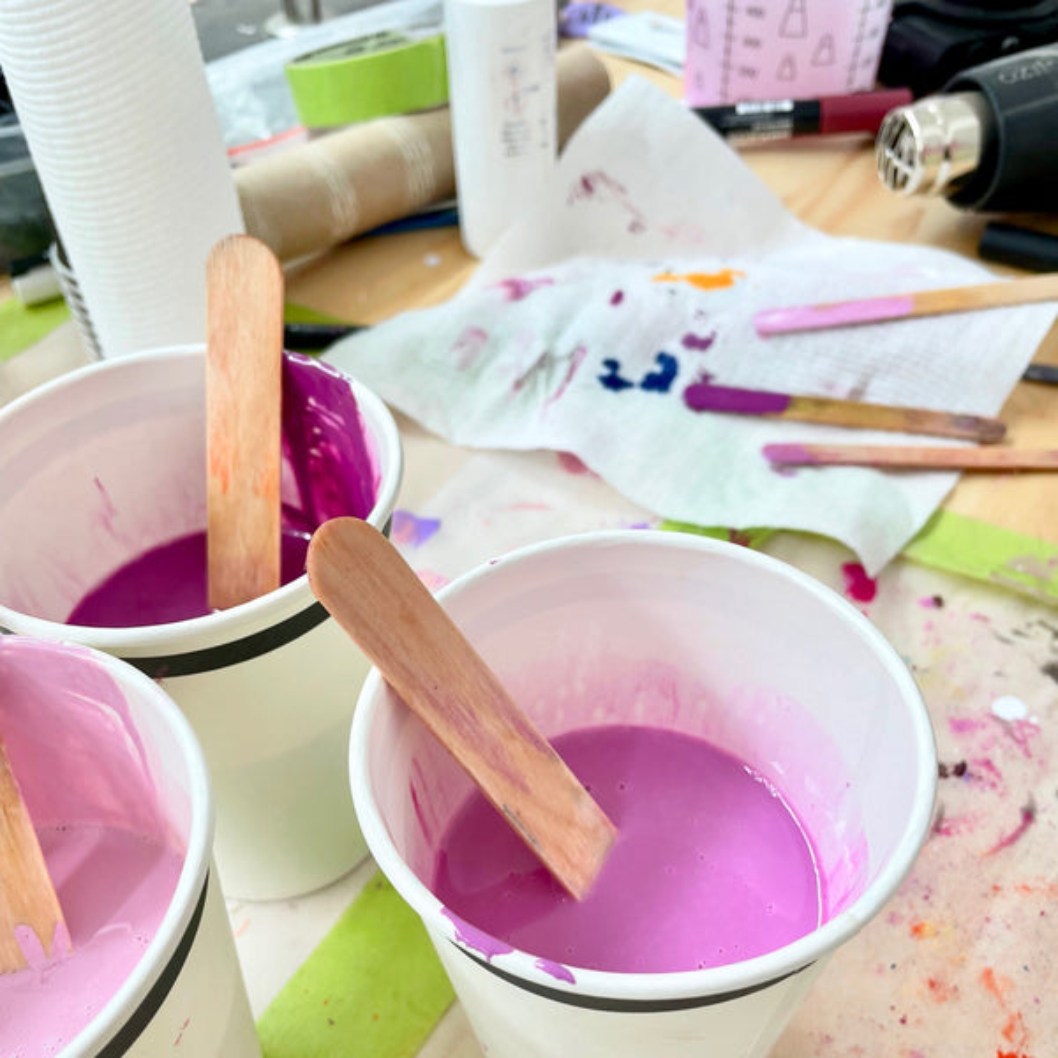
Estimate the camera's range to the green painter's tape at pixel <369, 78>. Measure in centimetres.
The depth is 75.0 cm.
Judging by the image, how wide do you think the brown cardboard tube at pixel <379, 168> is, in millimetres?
It measures about 43 mm.
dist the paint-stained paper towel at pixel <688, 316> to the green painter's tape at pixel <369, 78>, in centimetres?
Straight line: 18.7 cm.
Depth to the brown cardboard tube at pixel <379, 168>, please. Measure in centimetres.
Close to 74.3 cm.
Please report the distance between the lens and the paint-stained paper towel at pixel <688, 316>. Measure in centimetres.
About 68.6 cm.
